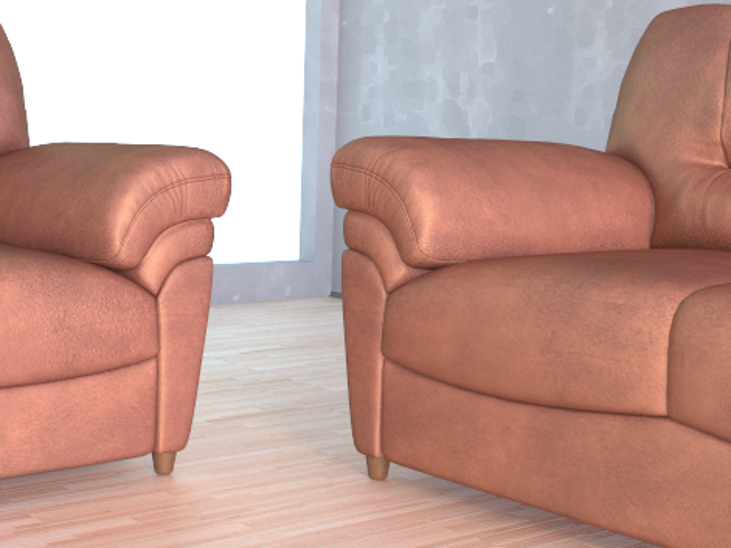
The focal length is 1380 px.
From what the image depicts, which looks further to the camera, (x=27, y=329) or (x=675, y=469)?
(x=27, y=329)

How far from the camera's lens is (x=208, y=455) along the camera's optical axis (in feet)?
9.16

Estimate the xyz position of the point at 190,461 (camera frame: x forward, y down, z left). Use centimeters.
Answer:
(274, 37, 35)

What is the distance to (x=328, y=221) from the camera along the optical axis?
17.7 feet

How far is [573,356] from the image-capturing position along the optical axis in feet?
7.21

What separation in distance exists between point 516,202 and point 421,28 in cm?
247

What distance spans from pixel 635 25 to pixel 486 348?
2.21 metres

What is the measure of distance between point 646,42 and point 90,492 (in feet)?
5.06

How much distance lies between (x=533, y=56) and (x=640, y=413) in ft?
8.58

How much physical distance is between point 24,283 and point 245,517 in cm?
55

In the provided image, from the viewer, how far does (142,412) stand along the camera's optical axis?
2.54 metres

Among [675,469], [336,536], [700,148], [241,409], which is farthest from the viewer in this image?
[241,409]

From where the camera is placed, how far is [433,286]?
2.45 m

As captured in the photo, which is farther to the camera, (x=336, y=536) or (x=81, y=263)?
(x=81, y=263)

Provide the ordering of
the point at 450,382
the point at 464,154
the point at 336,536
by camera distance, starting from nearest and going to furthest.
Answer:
the point at 336,536, the point at 450,382, the point at 464,154

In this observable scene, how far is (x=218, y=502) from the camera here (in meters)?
2.46

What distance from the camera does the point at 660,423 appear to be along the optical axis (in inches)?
83.1

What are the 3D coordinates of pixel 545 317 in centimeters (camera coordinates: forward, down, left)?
(224, 7, -29)

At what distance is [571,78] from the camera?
445 cm

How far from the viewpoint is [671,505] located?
2091 mm

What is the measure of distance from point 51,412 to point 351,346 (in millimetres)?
578

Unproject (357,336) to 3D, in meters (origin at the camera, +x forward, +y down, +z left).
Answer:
(2.62, 0.12, 0.02)

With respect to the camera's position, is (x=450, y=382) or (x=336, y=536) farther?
(x=450, y=382)
